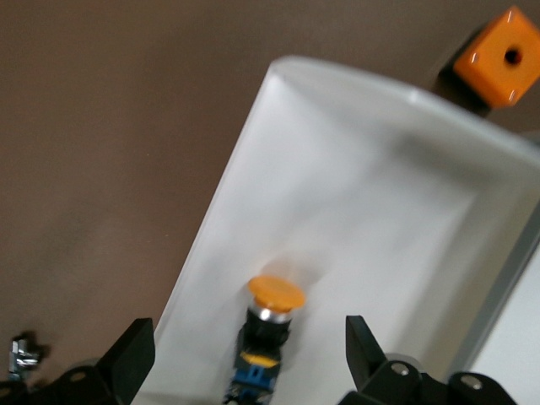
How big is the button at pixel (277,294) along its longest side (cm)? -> About 4.3 cm
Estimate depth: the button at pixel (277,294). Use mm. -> About 234 mm
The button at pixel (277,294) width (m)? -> About 0.025 m
